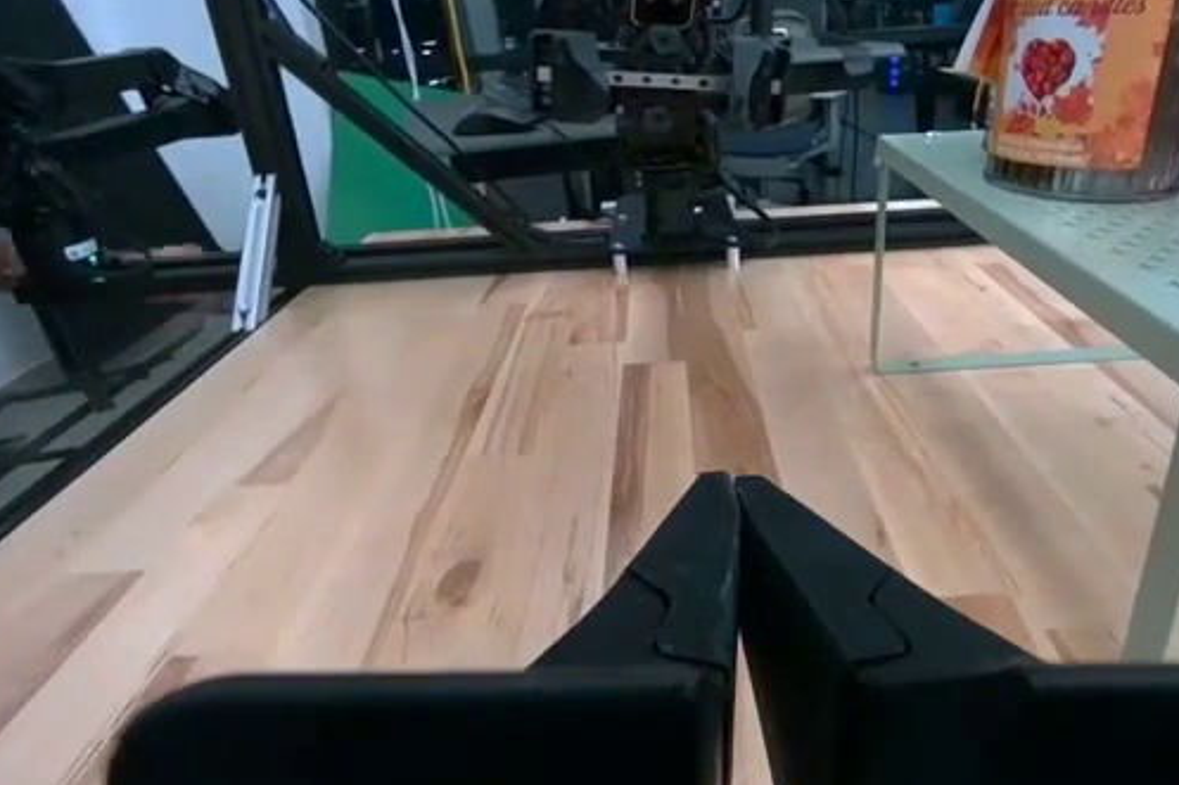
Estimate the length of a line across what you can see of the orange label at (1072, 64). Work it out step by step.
Physical size ≈ 5.2 cm
Endpoints: (1007, 55), (1158, 76)
Apparent size = √((1158 - 1007)² + (76 - 55)²) = 152 px
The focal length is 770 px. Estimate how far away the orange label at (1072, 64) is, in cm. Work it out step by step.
Distance = focal length × physical size / apparent size = 770 × 5.2 / 152 = 26.3 cm
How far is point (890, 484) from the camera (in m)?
0.39
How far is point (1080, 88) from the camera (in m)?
0.28
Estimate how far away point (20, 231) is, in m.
0.72
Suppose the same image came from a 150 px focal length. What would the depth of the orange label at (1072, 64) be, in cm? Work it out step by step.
Distance = focal length × physical size / apparent size = 150 × 5.2 / 152 = 5.1 cm
